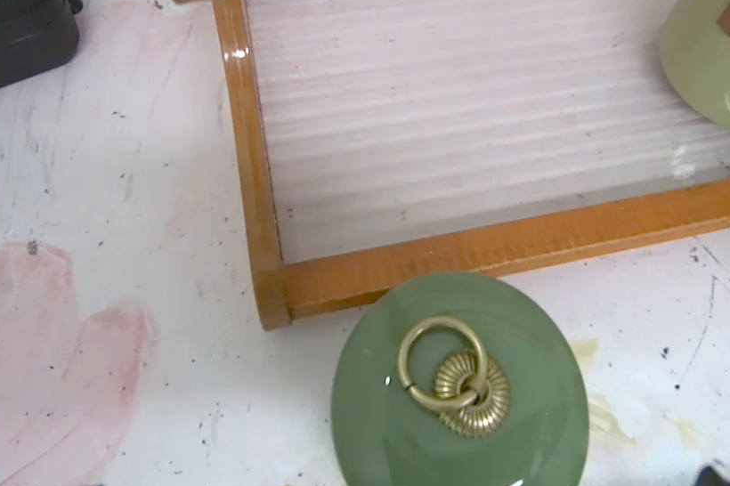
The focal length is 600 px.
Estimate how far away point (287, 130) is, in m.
0.28
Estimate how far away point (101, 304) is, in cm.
24.7
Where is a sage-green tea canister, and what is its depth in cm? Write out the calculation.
Position in the image: (456, 410)
Endpoints: (331, 419), (588, 419)
Apparent size = 588 - 331 = 257 px
True size ≈ 7.2 cm
Depth = focal length · true size / apparent size = 600 · 7.2 / 257 = 16.8 cm
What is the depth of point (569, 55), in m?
0.32
